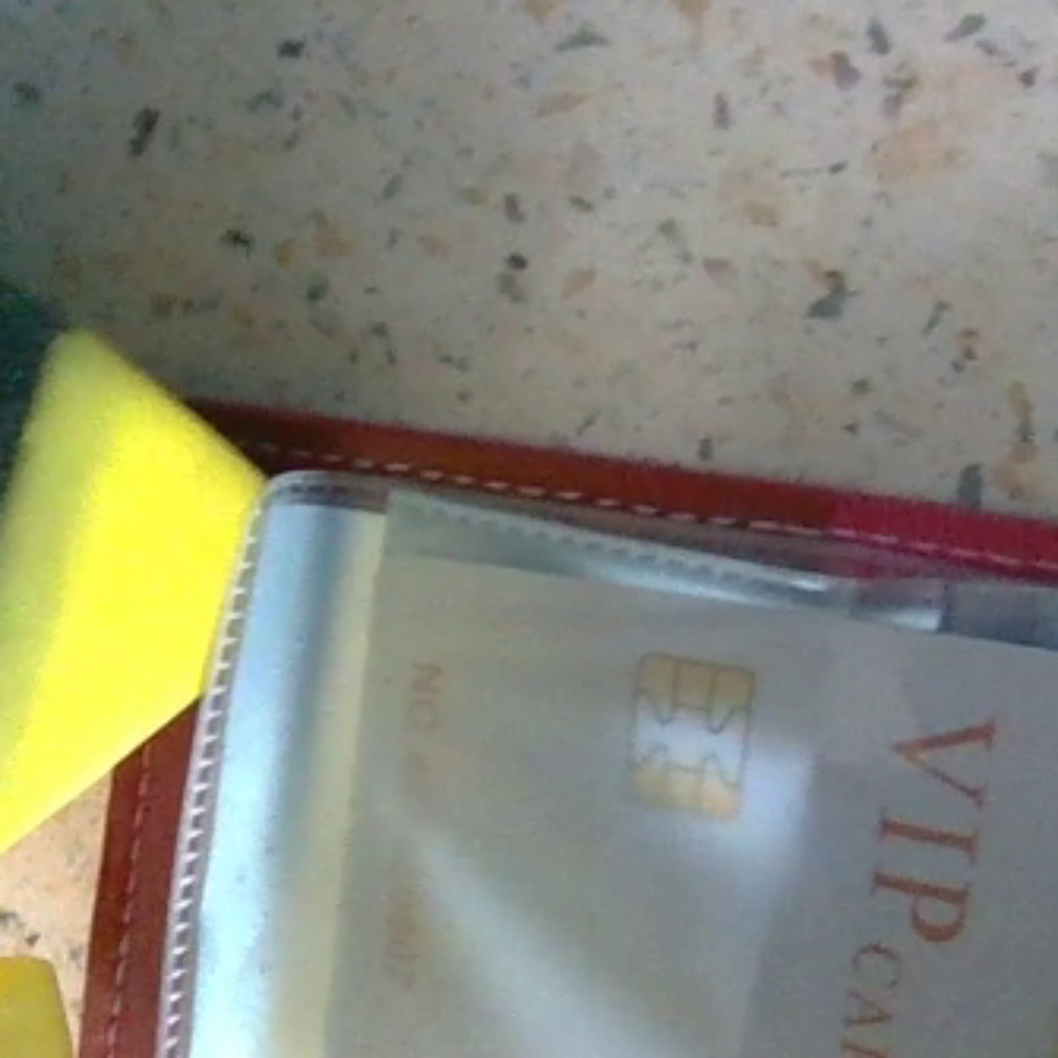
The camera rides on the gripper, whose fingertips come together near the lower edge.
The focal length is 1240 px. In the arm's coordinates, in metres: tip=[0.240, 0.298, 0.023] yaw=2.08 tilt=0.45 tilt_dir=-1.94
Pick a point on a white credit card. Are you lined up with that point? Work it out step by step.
White credit card: pixel (718, 885)
Spot straight below the gripper: (519, 1016)
Offset right in the picture ≈ 0.015 m
Offset up in the picture ≈ 0.011 m
Picture right, in the arm's axes = (cos(yaw), sin(yaw)) = (cos(2.08), sin(2.08)) = (-0.487, 0.873)
Picture up, in the arm's axes = (-sin(yaw), cos(yaw)) = (-0.873, -0.487)
Move = offset right × picture right + offset up × picture up = 0.015 × (-0.487, 0.873) + 0.011 × (-0.873, -0.487) = (-0.017, 0.008) m
New position = tip + move = (0.240, 0.298) + (-0.017, 0.008) = (0.223, 0.306) m
Length of the move = √((-0.017)² + 0.008²) = 0.019 m
Lined up (within 0.02 m)? 0.019 < 0.02, so yes
